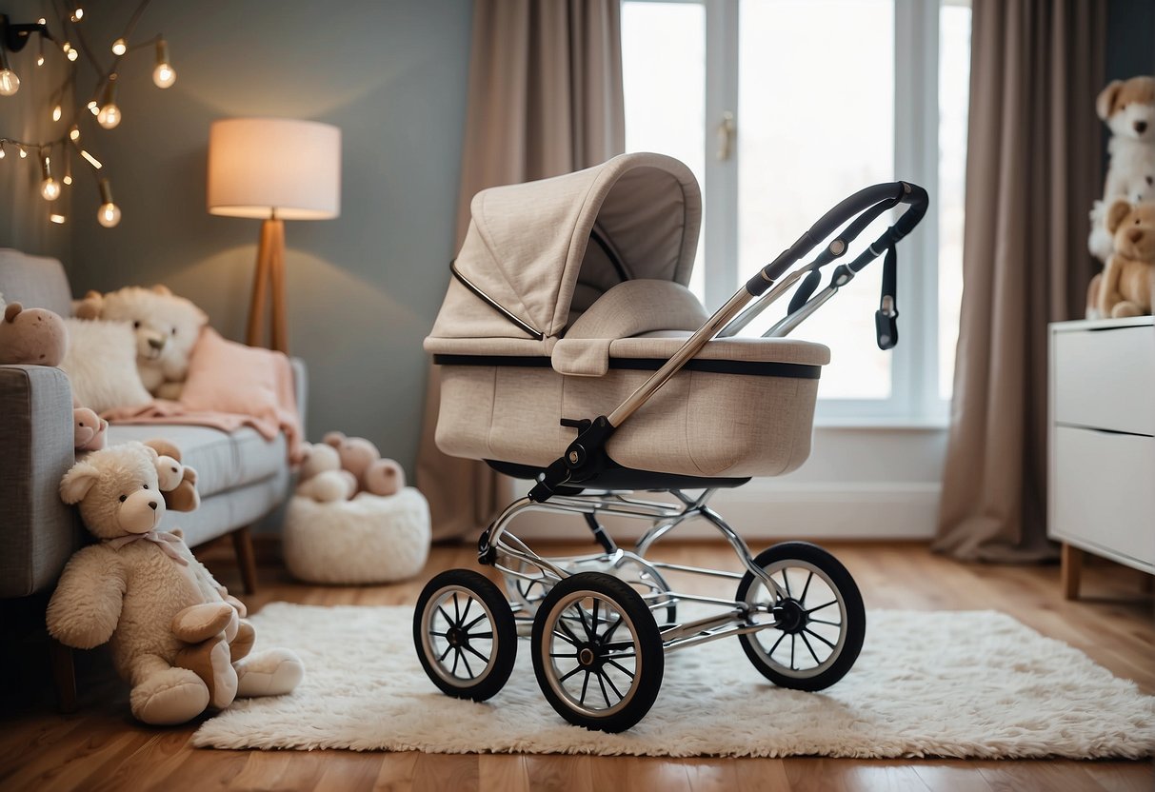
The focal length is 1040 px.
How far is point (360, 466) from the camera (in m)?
3.41
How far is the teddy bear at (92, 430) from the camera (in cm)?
206.8
